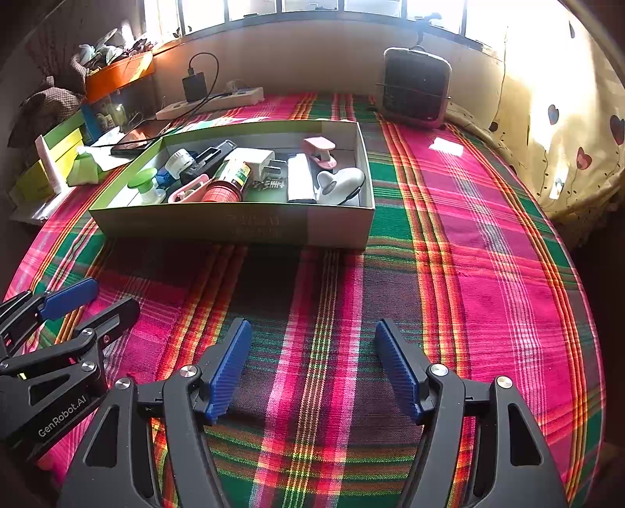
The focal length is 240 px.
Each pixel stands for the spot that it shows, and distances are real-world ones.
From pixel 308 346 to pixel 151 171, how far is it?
20.9 centimetres

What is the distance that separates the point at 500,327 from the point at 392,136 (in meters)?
0.273

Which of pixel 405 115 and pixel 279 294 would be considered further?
pixel 405 115

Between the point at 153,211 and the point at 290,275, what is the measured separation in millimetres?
110

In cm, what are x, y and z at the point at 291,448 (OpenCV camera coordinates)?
(-0.9, 8.6, 8.7)

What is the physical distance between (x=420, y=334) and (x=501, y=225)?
15.5 cm

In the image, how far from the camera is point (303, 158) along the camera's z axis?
214 millimetres

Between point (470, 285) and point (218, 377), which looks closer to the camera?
point (218, 377)

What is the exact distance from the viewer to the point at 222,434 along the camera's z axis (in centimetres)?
8.9

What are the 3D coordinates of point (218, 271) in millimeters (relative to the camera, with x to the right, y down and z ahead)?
(-61, 6, 150)

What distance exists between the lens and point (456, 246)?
0.161m

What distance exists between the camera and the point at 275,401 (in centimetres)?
10.2

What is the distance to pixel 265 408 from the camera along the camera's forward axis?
99 millimetres

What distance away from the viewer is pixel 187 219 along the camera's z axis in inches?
5.80

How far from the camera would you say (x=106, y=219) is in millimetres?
153

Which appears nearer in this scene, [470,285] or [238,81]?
[470,285]

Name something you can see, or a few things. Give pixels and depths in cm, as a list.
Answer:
- pink clip [321, 151]: 20.3 cm
- plaid bedcover [449, 274]: 14.5 cm
- white plug [256, 161]: 19.4 cm

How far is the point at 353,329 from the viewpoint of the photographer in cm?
12.5
